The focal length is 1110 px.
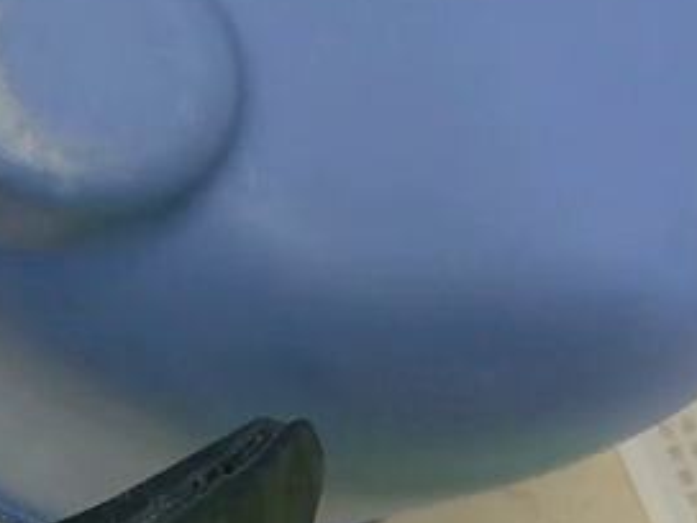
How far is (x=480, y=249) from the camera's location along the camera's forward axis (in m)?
0.161

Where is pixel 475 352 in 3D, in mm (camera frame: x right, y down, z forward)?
(19, 13, 164)

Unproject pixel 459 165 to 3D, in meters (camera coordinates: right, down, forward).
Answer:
(0.016, -0.014, 0.161)

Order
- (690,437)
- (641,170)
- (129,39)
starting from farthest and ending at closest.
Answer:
1. (690,437)
2. (641,170)
3. (129,39)

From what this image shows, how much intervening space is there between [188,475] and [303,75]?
0.197ft

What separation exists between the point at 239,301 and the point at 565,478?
0.311 m

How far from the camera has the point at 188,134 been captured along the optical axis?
0.146 m

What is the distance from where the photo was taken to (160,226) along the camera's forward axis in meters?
0.154

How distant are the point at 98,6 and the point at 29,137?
1.9 cm

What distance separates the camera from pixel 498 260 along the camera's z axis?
0.529ft

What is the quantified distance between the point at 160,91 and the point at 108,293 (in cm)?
3.1

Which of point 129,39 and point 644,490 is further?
point 644,490

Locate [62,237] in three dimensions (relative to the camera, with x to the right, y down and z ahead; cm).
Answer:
(-3.5, -0.3, 15.4)

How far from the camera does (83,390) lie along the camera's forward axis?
182 mm

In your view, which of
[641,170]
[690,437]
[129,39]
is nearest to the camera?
[129,39]

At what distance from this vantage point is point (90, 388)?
18.0cm

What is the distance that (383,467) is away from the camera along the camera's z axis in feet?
0.603

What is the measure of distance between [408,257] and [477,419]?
30mm

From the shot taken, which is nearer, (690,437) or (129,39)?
(129,39)

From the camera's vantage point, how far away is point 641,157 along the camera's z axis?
167mm

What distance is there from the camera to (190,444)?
18.6 cm
